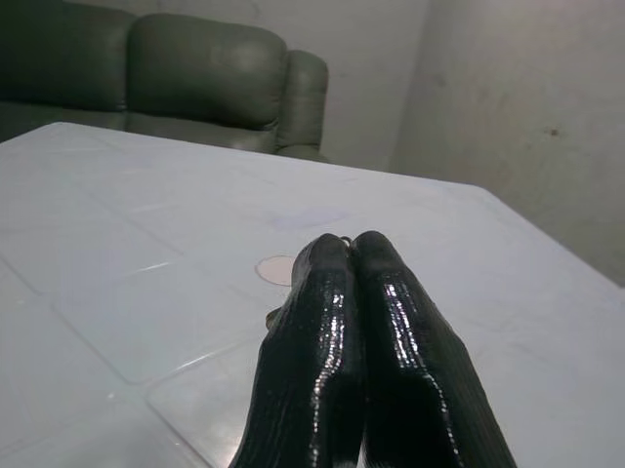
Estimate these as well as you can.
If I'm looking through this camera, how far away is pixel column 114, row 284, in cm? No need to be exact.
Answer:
29 cm
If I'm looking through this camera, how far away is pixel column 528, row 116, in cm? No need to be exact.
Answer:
84 cm
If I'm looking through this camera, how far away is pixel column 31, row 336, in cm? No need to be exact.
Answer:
23 cm
